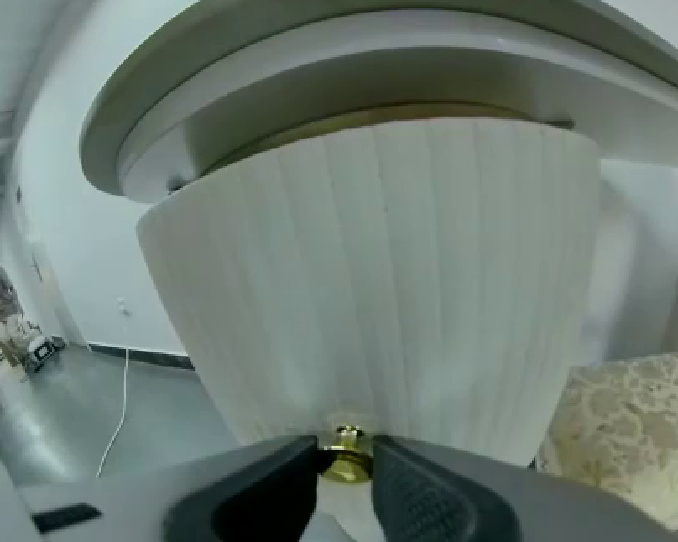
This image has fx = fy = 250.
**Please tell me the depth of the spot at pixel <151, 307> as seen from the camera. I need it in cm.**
Its depth is about 114.2 centimeters.

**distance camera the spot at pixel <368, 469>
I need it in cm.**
Close to 8.7 centimeters.

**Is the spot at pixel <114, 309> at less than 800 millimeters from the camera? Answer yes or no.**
No

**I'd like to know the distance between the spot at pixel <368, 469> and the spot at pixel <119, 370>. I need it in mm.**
Estimated: 1955 millimeters.

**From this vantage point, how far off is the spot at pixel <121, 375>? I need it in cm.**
It's roughly 121.1 centimeters from the lens.

